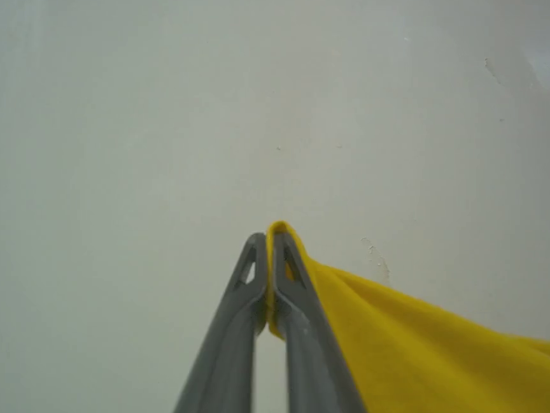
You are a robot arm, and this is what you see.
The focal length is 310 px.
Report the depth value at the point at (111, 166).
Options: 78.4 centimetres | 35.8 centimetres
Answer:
35.8 centimetres
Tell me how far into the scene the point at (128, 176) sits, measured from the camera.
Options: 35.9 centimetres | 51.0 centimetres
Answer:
35.9 centimetres
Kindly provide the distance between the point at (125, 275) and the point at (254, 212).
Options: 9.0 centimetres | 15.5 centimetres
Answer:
15.5 centimetres
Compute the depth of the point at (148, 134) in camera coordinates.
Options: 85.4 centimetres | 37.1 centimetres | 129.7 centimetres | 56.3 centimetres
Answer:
37.1 centimetres
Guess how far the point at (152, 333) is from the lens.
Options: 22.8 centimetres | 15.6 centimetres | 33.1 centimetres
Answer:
33.1 centimetres
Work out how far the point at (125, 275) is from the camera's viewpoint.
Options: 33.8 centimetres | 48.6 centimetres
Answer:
33.8 centimetres
